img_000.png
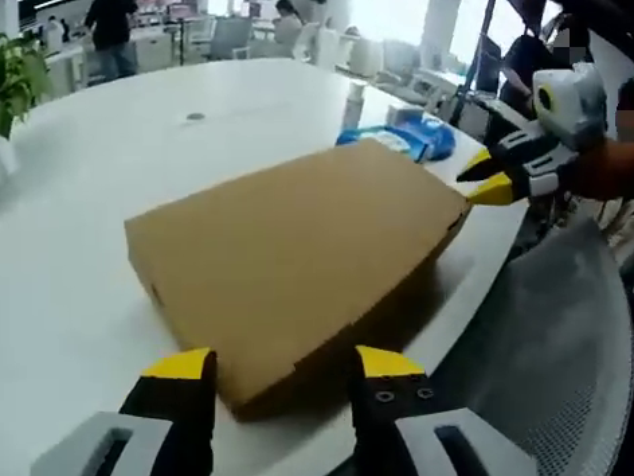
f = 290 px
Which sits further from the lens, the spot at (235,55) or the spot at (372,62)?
the spot at (372,62)
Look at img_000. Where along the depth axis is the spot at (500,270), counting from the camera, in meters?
approx. 0.356 metres
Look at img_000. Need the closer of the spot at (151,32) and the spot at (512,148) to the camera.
the spot at (512,148)
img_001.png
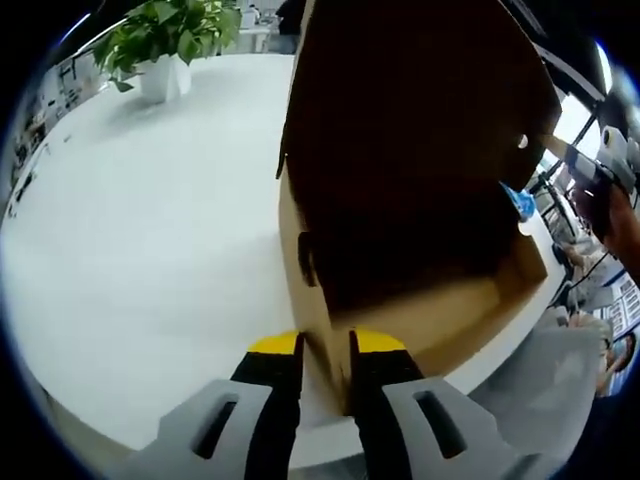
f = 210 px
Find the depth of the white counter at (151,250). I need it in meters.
approx. 0.158 metres
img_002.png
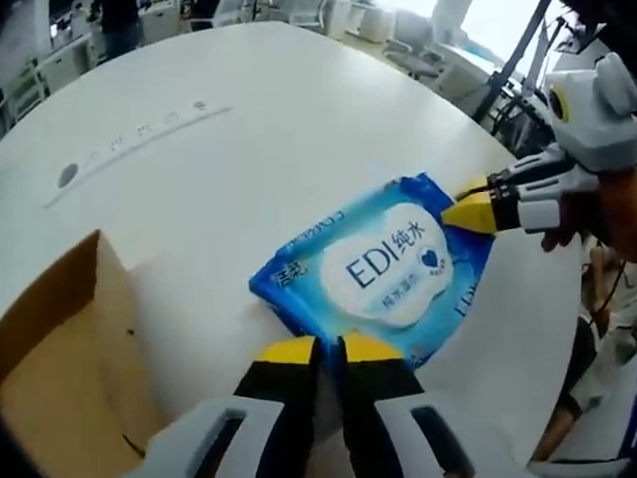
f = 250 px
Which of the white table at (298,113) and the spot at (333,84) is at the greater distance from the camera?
the spot at (333,84)
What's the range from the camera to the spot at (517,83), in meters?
approx. 0.424 metres
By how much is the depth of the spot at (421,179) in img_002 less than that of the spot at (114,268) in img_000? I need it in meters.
0.039 metres
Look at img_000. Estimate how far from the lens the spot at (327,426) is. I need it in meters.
approx. 0.186 metres
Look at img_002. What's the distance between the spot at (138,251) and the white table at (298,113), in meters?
approx. 0.250 metres
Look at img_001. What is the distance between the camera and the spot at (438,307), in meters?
approx. 0.189 metres
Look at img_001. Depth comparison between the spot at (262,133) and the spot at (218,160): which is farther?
the spot at (262,133)
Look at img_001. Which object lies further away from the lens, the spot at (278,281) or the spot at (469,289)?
the spot at (469,289)
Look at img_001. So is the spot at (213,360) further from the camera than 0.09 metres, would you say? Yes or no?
yes
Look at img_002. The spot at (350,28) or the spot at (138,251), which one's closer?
the spot at (138,251)
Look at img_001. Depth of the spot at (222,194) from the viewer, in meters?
approx. 0.213 metres
